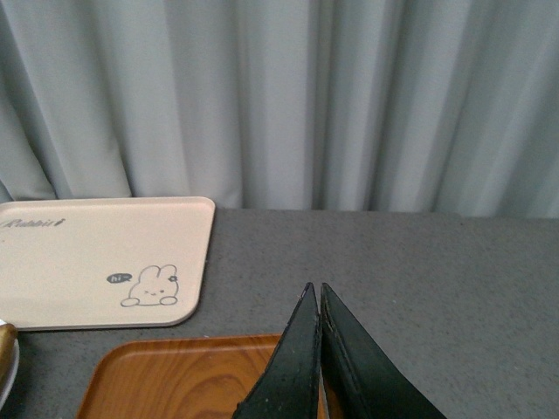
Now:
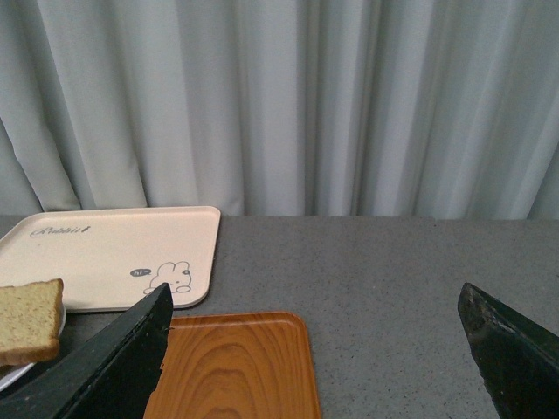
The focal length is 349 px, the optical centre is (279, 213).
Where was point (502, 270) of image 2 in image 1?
[545, 281]
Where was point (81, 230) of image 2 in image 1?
[54, 224]
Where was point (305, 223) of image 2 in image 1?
[312, 219]
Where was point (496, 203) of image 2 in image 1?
[530, 199]
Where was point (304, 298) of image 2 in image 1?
hidden
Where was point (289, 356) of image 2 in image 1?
hidden
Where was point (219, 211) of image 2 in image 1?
[214, 203]
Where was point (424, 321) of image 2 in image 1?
[457, 348]
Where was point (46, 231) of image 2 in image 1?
[14, 224]
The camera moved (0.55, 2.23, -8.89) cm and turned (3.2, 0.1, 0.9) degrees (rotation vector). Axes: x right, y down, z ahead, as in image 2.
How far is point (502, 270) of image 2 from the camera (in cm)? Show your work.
Same point in image 1: (545, 281)
Lens distortion: small
Corrected for the turn = (545, 281) rotated by (-3.2, -0.1, -0.9) degrees = (548, 297)
Disparity in x = 548 - 502 = 46 px
Pixels from centre = 548 - 279 = 269 px
Depth = (focal length * move right - pixels from centre * move ahead) / disparity = (349 * 0.55 - 269 * (-8.89)) / 46 = (191.95 - (-2391.41)) / 46 = 2583.36 / 46 = 56.2 cm
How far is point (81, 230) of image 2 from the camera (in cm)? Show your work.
Same point in image 1: (54, 224)
Lens distortion: small
Corrected for the turn = (54, 224) rotated by (-3.2, -0.1, -0.9) degrees = (53, 247)
Disparity in x = 53 - 81 = -28 px
Pixels from centre = 53 - 279 = -226 px
Depth = (focal length * move right - pixels from centre * move ahead) / disparity = (349 * 0.55 - (-226) * (-8.89)) / (-28) = (191.95 - 2009.14) / (-28) = -1817.19 / (-28) = 64.9 cm
